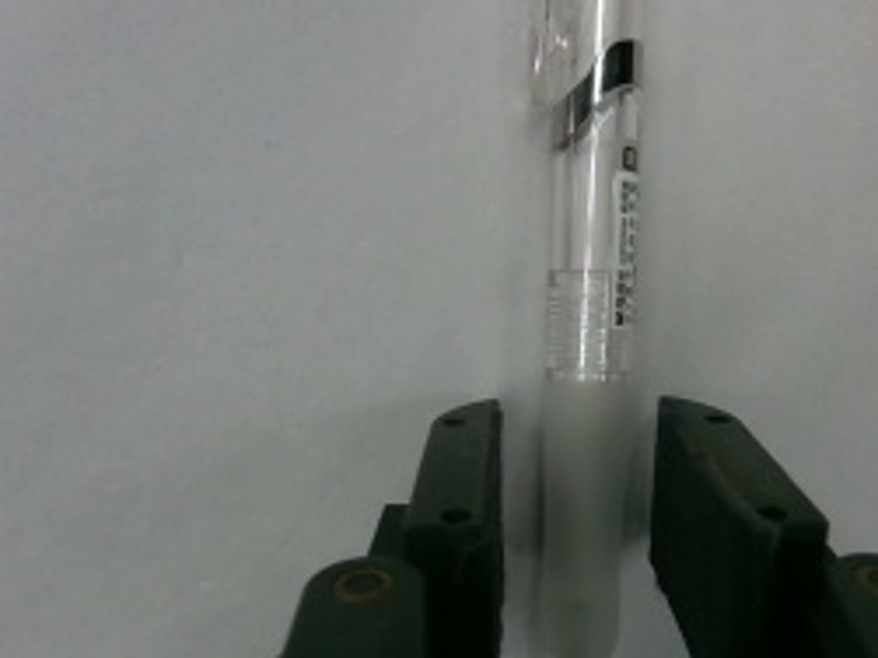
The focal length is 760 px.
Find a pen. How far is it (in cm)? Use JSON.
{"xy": [564, 47], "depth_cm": 10.0}
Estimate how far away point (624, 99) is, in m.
0.10
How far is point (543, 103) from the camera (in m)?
0.10
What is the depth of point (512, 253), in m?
0.11
